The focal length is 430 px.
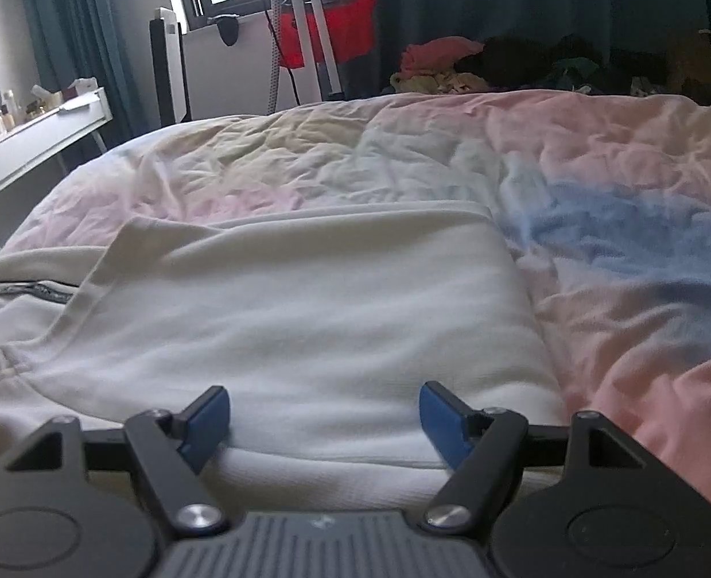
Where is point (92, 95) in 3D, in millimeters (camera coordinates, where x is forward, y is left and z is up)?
(1525, 1168, 887)

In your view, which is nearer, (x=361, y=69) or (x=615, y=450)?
(x=615, y=450)

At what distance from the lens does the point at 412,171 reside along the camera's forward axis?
0.431m

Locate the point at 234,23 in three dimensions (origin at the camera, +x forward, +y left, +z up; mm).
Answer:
(1540, 501, 1149)

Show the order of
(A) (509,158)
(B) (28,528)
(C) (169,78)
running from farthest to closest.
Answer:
(C) (169,78)
(A) (509,158)
(B) (28,528)

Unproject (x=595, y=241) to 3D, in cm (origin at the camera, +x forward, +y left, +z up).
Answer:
(29.5, -18.8, 3.7)

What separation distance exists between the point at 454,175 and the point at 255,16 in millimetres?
1604

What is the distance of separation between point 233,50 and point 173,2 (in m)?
0.406

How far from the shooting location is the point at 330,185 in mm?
427

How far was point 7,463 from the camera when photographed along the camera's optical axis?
57mm

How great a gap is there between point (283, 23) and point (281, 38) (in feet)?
0.180

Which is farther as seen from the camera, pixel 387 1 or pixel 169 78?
pixel 387 1

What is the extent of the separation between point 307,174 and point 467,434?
0.400 m

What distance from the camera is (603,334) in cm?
21.7

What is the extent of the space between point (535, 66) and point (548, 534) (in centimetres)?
137.7

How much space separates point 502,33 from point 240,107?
1171mm

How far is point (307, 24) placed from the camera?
3.455ft

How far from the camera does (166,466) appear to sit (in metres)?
0.068

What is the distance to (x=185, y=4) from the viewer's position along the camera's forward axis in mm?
1552

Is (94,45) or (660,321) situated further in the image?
(94,45)

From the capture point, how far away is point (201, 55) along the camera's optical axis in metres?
1.642

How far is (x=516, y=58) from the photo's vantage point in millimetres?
1147

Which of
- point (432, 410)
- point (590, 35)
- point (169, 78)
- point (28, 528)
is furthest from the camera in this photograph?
point (590, 35)
